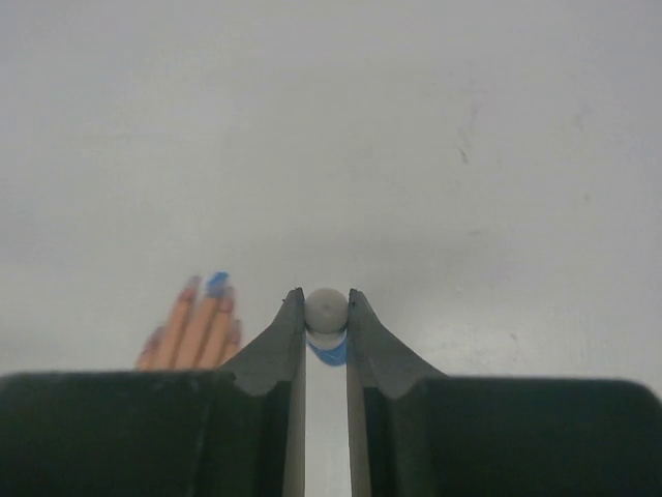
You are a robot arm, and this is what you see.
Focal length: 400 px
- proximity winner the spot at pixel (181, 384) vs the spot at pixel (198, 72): spot at pixel (181, 384)
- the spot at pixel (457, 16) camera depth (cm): 37.2
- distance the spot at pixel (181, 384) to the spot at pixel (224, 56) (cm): 43.0
